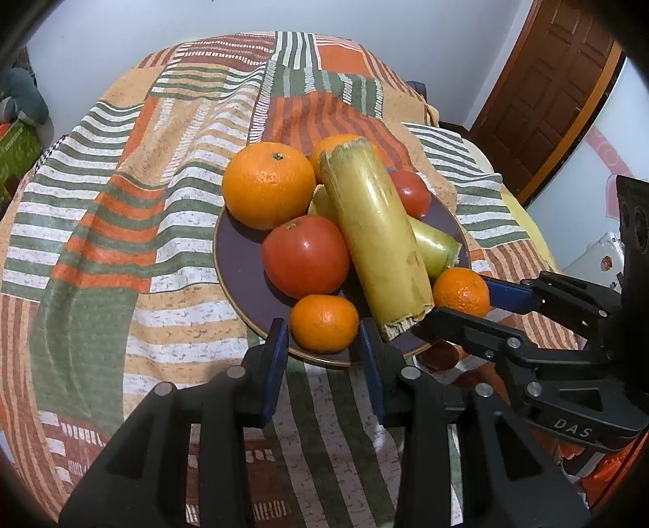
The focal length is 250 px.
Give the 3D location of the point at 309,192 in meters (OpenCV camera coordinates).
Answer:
(-0.011, -0.046, 0.163)

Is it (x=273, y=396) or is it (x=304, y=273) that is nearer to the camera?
(x=273, y=396)

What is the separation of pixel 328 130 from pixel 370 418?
0.292 m

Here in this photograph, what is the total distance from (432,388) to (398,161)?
0.799 feet

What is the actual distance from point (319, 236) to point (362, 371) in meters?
0.082

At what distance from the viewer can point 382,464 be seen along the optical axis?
3.94 inches

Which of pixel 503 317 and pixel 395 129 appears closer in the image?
pixel 503 317

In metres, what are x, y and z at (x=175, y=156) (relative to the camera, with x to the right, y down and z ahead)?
(-0.163, -0.115, 0.219)

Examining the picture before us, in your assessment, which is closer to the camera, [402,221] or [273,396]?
[273,396]

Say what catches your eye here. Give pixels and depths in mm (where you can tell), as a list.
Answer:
- wooden door [560,93]
- dark purple plate [239,259]: 156 mm
- small mandarin [324,313]: 116 mm

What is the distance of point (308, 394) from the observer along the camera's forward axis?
0.407 feet

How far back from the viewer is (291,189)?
0.152 meters

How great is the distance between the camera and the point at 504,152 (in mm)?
1462

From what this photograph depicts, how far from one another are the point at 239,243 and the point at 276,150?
0.068 metres

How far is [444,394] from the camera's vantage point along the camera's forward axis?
0.068 meters

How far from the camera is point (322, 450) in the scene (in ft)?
0.344

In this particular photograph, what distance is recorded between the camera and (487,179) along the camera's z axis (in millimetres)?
276

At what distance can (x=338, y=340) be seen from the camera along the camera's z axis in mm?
116
